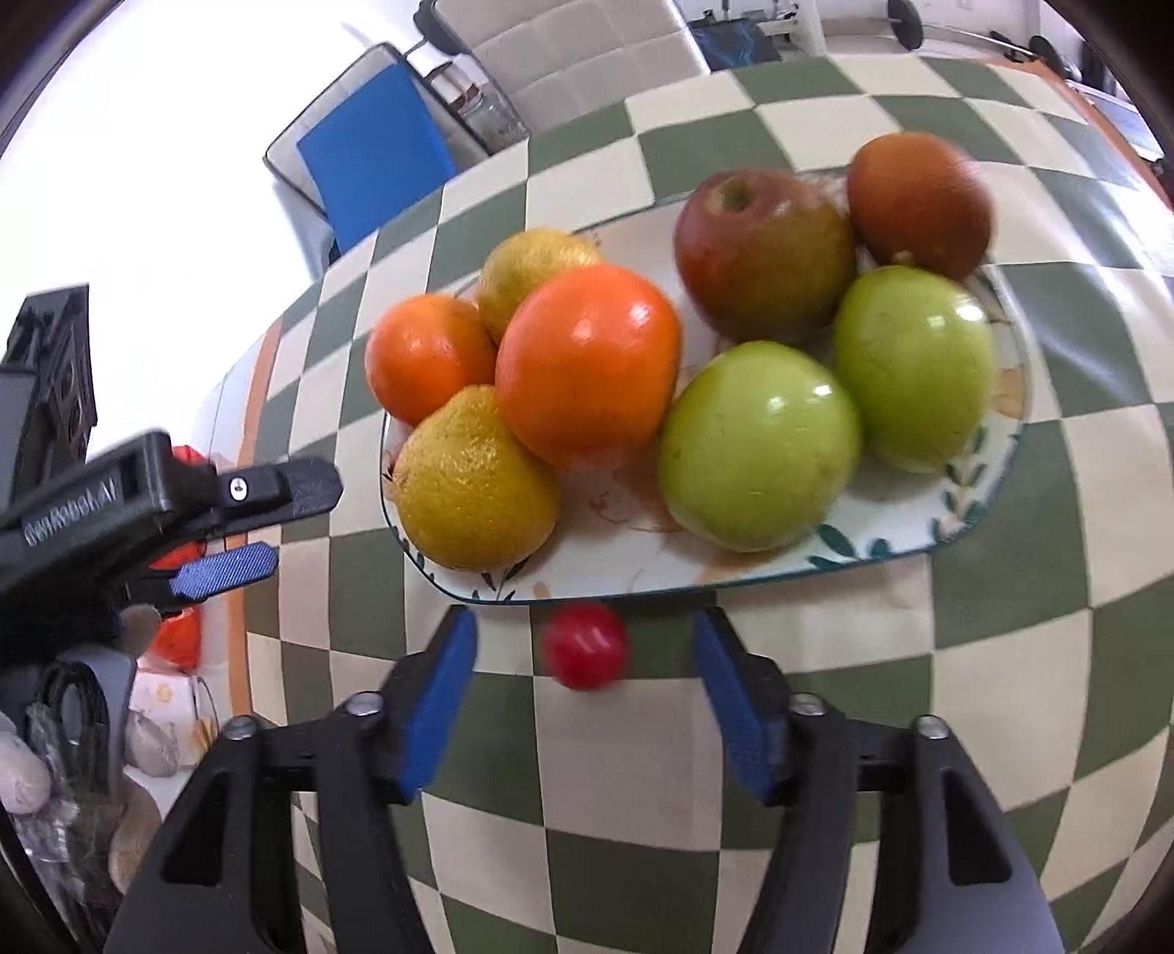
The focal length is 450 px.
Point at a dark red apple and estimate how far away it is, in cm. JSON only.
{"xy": [758, 246], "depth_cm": 10.7}
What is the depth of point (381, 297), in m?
0.295
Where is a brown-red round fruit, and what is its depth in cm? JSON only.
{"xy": [918, 203], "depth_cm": 8.1}
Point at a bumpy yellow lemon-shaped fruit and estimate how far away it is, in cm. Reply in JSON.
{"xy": [473, 480], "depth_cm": 13.4}
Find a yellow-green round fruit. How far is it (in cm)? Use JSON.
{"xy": [536, 266], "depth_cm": 14.3}
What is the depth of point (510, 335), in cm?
11.8
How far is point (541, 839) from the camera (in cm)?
16.5
